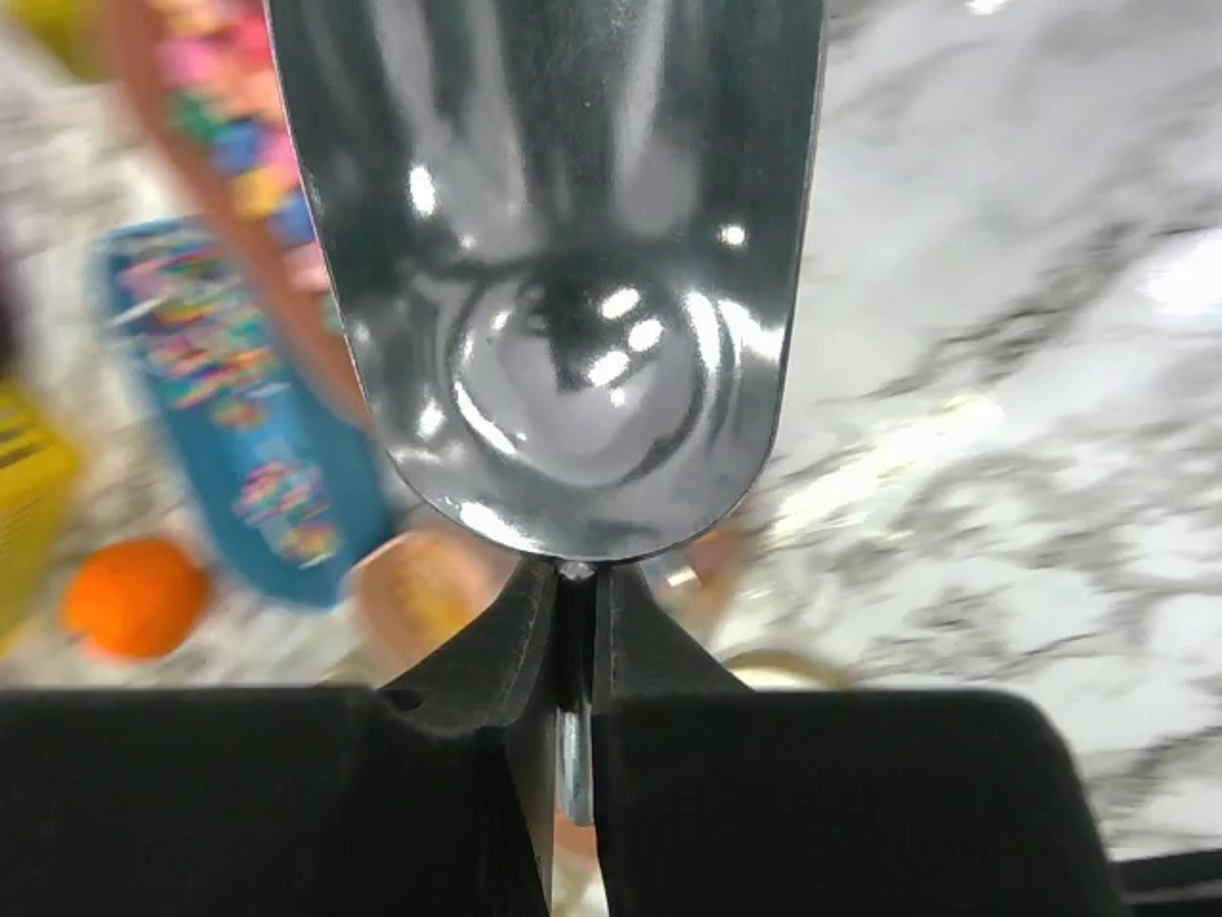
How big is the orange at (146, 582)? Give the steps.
Physical size: about 7.3 cm
Endpoints: (106, 652), (170, 541)
Size in pixels = sqrt((170 - 106)^2 + (652 - 541)^2) = 128 px
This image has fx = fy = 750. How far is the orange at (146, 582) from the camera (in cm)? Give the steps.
Distance = focal length * physical size / size in pixels = 750 * 7.3 / 128 = 42.8 cm
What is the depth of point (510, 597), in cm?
11.5
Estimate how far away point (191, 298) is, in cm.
33.1
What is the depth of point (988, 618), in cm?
26.4
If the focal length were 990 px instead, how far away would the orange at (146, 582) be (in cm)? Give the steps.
Distance = focal length * physical size / size in pixels = 990 * 7.3 / 128 = 56.5 cm
